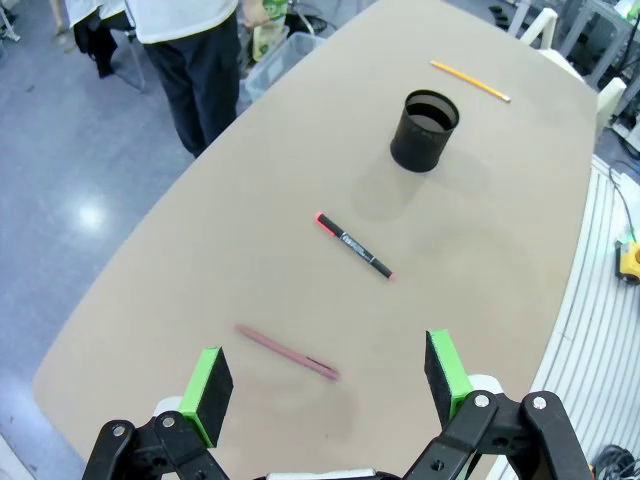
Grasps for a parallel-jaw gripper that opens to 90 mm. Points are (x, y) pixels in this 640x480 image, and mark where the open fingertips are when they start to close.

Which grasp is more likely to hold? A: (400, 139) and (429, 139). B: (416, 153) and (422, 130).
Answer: B

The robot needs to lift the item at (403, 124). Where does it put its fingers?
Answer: [[394, 123], [446, 150]]

